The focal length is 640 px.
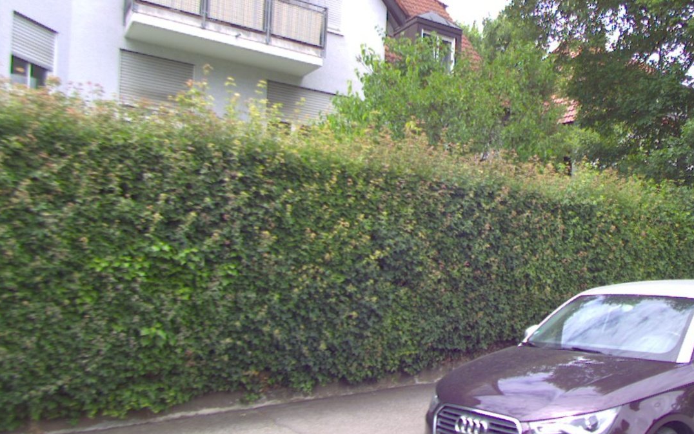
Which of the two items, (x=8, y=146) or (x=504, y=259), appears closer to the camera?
(x=8, y=146)

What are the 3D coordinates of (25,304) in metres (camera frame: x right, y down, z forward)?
(-2.28, 0.62, 4.98)

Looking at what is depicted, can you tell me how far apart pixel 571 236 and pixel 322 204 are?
12.1ft

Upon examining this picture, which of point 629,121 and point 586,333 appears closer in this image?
point 586,333

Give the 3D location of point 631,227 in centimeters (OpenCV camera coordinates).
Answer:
(420, 13, 898)

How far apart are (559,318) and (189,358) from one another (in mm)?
3123

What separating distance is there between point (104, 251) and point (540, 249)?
501 cm

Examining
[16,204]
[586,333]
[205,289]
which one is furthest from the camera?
[205,289]

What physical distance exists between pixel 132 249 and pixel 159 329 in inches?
25.4

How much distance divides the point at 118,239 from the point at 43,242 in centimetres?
50

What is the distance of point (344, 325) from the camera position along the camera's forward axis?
6418 millimetres

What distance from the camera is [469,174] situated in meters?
7.18

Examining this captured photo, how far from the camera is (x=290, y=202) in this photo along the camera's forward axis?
19.9ft

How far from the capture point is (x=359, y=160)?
259 inches

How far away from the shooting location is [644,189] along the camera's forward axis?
971 centimetres

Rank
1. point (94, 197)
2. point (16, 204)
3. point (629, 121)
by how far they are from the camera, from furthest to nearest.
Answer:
point (629, 121), point (94, 197), point (16, 204)

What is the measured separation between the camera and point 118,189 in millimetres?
5379

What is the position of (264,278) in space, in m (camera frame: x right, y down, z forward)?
(-0.72, 0.54, 5.90)

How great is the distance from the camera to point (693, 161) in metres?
10.6

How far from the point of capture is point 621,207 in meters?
8.92

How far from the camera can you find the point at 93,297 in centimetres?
523

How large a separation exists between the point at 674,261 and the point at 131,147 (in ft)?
26.7

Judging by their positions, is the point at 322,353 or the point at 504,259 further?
the point at 504,259
